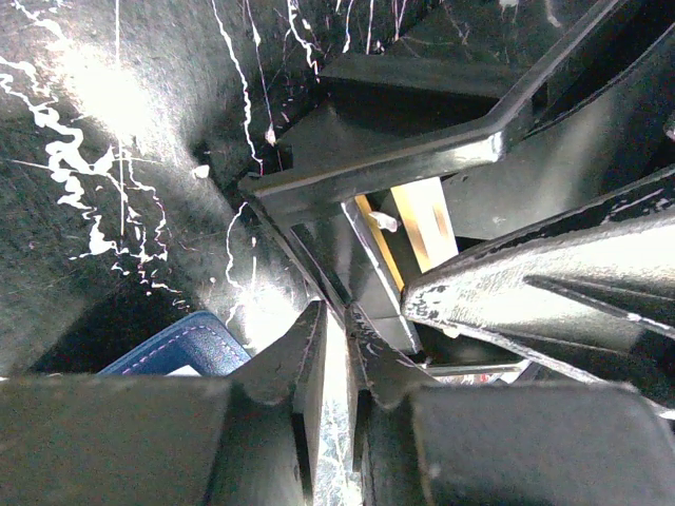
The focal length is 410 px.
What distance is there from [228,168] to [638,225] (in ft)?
0.376

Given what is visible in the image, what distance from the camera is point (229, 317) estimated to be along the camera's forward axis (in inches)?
6.26

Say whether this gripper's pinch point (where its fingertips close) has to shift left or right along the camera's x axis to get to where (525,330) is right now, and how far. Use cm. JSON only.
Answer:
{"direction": "right", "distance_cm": 5.7}

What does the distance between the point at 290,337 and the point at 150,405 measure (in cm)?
7.2

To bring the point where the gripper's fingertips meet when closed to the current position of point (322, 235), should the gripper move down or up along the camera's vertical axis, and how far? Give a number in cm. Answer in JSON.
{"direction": "up", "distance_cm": 2.6}

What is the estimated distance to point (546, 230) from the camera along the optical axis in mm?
104

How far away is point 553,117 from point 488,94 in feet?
0.164

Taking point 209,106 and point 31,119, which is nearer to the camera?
point 31,119

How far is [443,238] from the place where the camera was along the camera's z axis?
134 millimetres

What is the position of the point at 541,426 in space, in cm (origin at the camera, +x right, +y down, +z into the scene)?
(1.6, 1.3, 3.1)

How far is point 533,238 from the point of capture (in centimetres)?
10.5

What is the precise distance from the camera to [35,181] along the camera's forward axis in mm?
102

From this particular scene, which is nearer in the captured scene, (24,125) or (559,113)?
(24,125)

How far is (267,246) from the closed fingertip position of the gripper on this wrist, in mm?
36

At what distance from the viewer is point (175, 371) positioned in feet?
0.391

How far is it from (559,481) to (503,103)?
85 mm

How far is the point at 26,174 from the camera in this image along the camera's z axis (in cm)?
10.1

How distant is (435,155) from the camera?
95 millimetres

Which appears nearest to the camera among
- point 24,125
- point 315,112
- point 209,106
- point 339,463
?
point 24,125

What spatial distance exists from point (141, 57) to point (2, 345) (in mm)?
87

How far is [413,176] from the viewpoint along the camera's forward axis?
10.0 cm

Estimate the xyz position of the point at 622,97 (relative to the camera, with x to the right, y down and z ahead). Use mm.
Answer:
(89, -50, 127)

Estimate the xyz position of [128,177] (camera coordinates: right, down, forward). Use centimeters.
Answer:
(-6.0, -2.3, 11.6)

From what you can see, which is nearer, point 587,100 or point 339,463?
point 587,100

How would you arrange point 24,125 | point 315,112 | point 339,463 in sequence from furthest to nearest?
1. point 339,463
2. point 315,112
3. point 24,125

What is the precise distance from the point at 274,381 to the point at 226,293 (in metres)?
0.083

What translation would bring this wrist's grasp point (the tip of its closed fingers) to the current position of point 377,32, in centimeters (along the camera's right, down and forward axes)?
(1.6, -10.4, 0.4)
